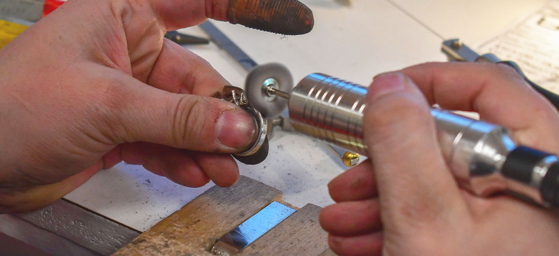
**Question:** The black rubber grip at (x=522, y=163) — depth?
A. 0.20 metres B. 0.10 metres
**Answer:** A

